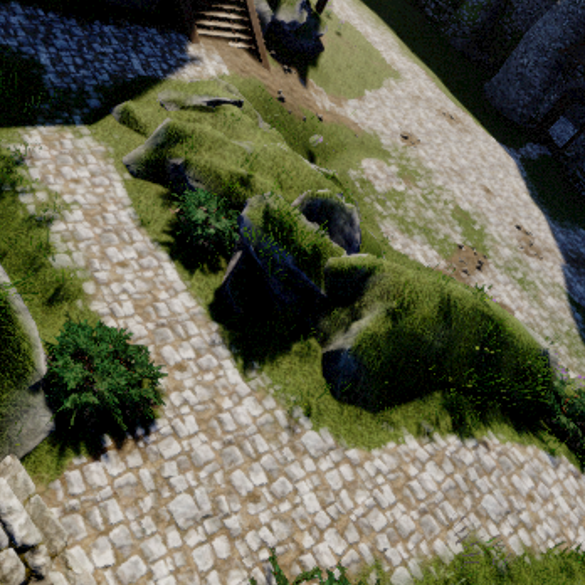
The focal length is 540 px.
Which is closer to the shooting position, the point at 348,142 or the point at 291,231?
the point at 291,231

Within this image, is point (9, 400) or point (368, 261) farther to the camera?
point (368, 261)

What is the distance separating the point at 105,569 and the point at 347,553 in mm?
3891

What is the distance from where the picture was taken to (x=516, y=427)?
42.5ft

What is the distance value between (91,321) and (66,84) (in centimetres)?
832

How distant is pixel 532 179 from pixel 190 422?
88.2ft

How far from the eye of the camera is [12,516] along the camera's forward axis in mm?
7189

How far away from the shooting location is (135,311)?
10.9m

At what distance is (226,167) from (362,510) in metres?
9.05

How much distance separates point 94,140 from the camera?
14.0m

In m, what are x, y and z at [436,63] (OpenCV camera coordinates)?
(9.53, -15.22, 34.84)

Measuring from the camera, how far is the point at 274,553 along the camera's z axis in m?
8.76

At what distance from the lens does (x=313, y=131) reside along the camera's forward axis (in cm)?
2190

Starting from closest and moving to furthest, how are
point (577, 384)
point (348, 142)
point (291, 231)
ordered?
point (291, 231), point (577, 384), point (348, 142)

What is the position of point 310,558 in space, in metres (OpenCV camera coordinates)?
(0.30, 4.33, 8.92)

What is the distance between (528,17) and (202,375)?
37325 millimetres

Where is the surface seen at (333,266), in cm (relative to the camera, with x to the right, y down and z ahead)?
(96, -62, 1235)

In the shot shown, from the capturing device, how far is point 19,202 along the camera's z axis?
11.7 m

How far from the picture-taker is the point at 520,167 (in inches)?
1191

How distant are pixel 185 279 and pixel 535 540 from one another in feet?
29.6

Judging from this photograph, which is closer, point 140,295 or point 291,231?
point 140,295

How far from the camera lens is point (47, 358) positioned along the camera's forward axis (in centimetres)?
916

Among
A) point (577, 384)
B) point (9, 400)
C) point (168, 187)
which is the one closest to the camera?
point (9, 400)
